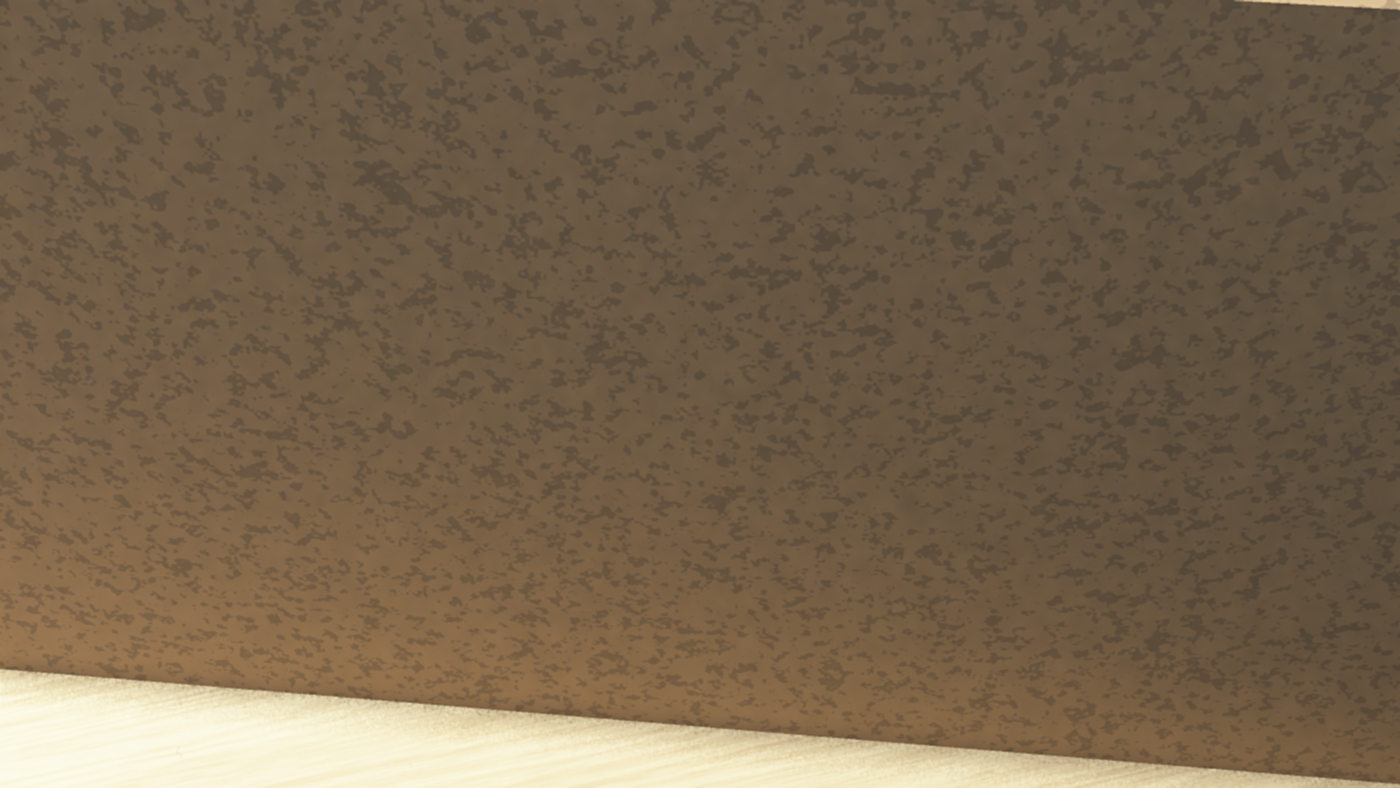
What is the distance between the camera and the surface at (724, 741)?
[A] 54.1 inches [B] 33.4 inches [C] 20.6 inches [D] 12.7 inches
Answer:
[D] 12.7 inches
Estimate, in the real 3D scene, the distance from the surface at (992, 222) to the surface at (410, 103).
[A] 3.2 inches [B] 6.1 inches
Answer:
[A] 3.2 inches
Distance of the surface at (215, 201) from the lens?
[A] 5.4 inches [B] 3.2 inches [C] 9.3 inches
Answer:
[C] 9.3 inches
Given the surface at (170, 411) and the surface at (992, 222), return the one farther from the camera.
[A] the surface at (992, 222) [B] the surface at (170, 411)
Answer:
[B] the surface at (170, 411)
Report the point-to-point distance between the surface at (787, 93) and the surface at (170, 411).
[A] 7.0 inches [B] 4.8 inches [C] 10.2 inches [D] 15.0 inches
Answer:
[B] 4.8 inches
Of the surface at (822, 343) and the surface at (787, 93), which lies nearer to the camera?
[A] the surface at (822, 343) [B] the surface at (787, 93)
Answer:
[B] the surface at (787, 93)
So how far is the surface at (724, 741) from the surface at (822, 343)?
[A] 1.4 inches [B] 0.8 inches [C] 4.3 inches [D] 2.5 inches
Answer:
[C] 4.3 inches
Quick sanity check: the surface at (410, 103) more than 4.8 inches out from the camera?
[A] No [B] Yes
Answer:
[B] Yes
